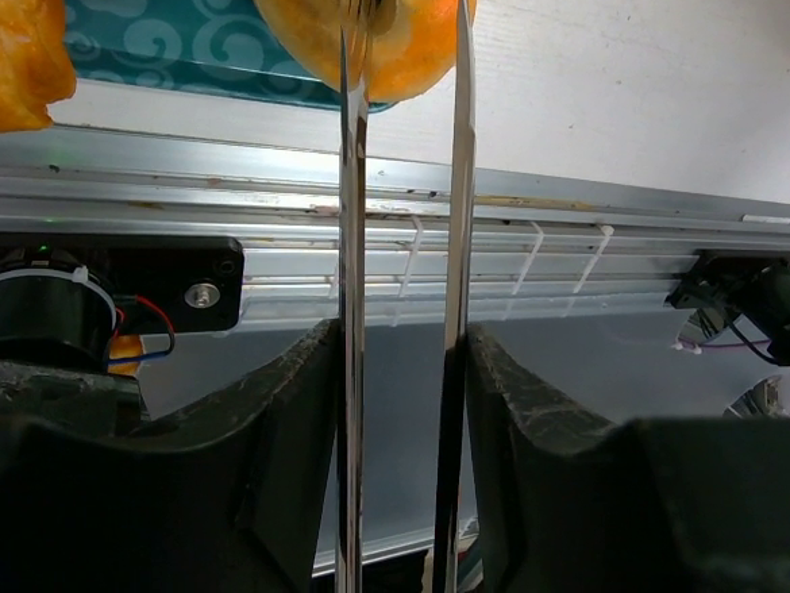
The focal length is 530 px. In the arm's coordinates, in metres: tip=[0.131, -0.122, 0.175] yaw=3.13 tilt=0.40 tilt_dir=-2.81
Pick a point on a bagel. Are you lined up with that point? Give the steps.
Bagel: at (412, 29)
Where the gripper would land: (295, 107)
Error right in the image ≈ 0.046 m
Error up in the image ≈ 0.043 m
Image right, in the arm's axes = (cos(yaw), sin(yaw)) = (cos(3.13), sin(3.13)) = (-1.000, 0.012)
Image up, in the arm's axes = (-sin(yaw), cos(yaw)) = (-0.012, -1.000)
Move = error right * image right + error up * image up = 0.046 * (-1.000, 0.012) + 0.043 * (-0.012, -1.000) = (-0.047, -0.042) m
Target = tip + move = (0.131, -0.122) + (-0.047, -0.042) = (0.084, -0.164) m
Length of the move = sqrt((-0.047)^2 + (-0.042)^2) = 0.063 m
Lined up (within 0.02 m)? 0.063 >= 0.02, so no
